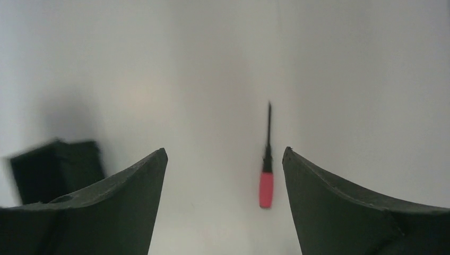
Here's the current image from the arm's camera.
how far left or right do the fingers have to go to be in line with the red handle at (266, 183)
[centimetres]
6.4 cm to the right
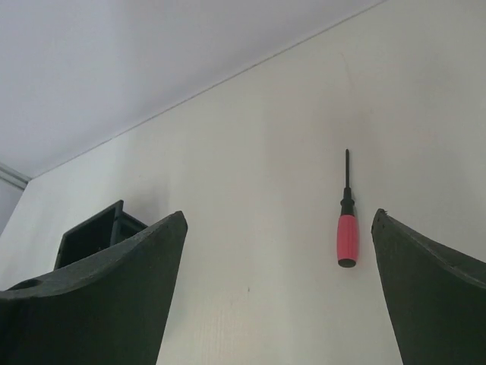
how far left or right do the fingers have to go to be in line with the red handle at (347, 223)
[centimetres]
7.0 cm to the right
